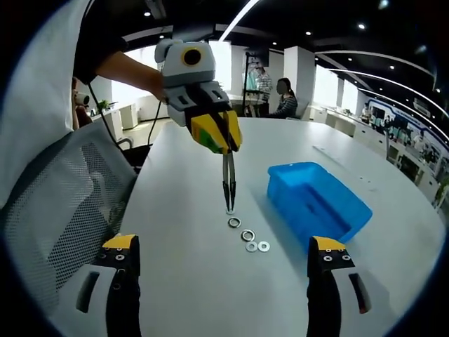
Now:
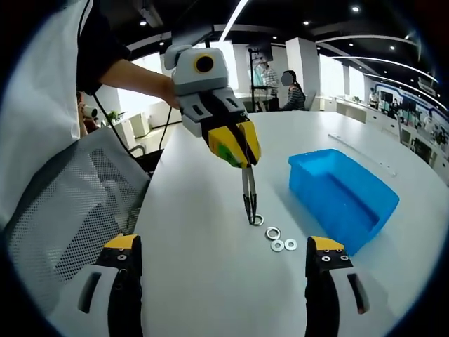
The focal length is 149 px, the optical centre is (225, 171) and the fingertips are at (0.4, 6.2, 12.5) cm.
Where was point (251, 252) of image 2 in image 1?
[228, 250]
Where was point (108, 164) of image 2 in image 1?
[97, 157]
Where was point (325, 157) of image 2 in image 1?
[304, 170]
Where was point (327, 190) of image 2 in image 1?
[303, 200]
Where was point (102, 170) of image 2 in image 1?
[91, 163]
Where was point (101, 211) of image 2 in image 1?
[89, 204]
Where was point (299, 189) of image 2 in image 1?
[276, 197]
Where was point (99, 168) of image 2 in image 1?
[89, 161]
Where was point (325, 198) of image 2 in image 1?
[298, 208]
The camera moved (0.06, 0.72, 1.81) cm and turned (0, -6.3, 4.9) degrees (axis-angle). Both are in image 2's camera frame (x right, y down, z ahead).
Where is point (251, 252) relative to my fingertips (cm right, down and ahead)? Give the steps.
Same point in image 1: (228, 250)
Lens distortion: too large to triangulate
Depth by eye: about 14.6 cm
Right of the camera: about 2.9 cm
Down from the camera: about 9.0 cm
Offset = (right, down, depth) - fingertips = (2.9, 9.0, 14.6) - (0.4, 6.2, 12.5) = (2.5, 2.8, 2.1) cm
Between the fingers? no
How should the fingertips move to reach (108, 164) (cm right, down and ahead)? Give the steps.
Same point in image 1: (97, 157)
Lens distortion: too large to triangulate
Depth by eye: about 21.8 cm
Right of the camera: about -22.3 cm
Down from the camera: about -1.4 cm
Offset = (right, down, depth) - fingertips = (-22.3, -1.4, 21.8) - (0.4, 6.2, 12.5) = (-22.7, -7.6, 9.3) cm
Between the fingers? no
